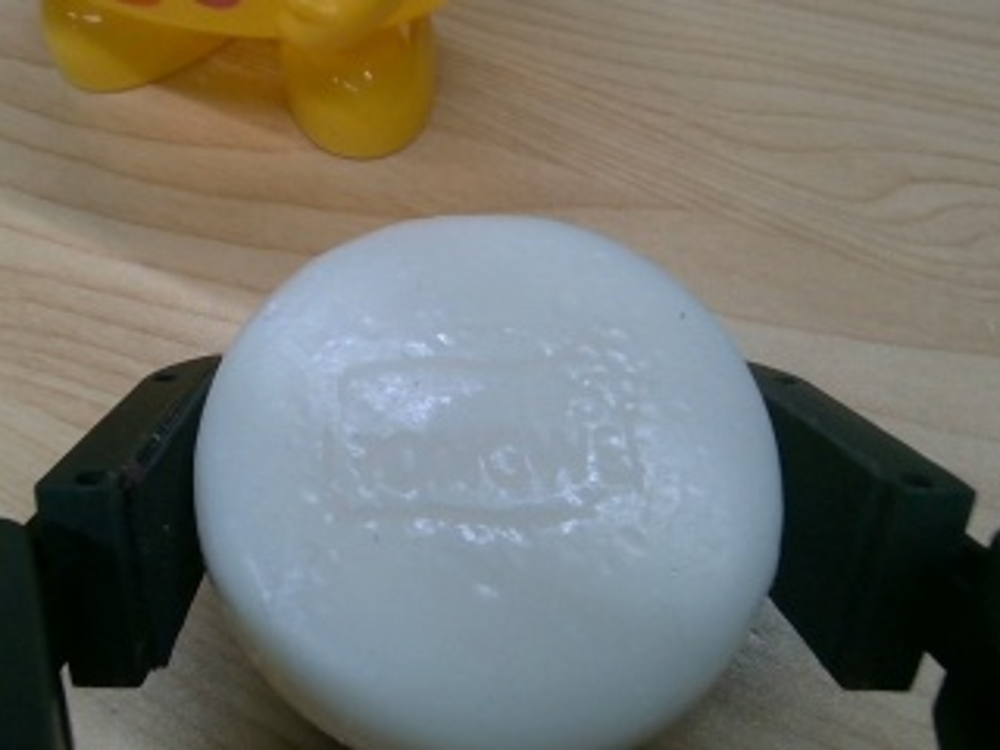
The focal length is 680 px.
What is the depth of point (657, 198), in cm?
13.4
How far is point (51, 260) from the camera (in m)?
0.130
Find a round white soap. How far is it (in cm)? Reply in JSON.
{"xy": [489, 492], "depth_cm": 6.5}
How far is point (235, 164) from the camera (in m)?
0.140
